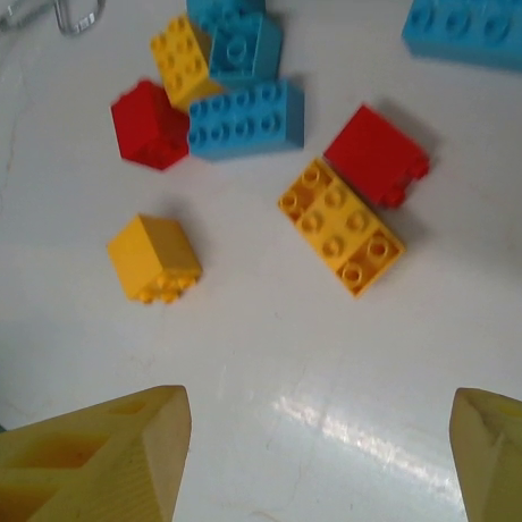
The yellow lego near <156, 263> width?
[a] 8.8 cm
[b] 4.2 cm
[c] 2.0 cm
-> [b]
What's the length of the vector from the yellow lego near <156, 263> to the red block near <373, 156>?
[a] 12.7 cm
[b] 18.0 cm
-> [a]
From the camera, how far is the small yellow block near <182, 50>?
[a] 25.4 cm
[b] 15.9 cm
[c] 9.9 cm
[d] 40.6 cm
-> [a]
Which is farther away in this picture, the red block near <373, 156> or the yellow lego near <156, 263>?
[a] the yellow lego
[b] the red block
-> [a]
Can you estimate how wide the red block near <373, 156> actually is?
[a] 4.0 cm
[b] 7.4 cm
-> [a]
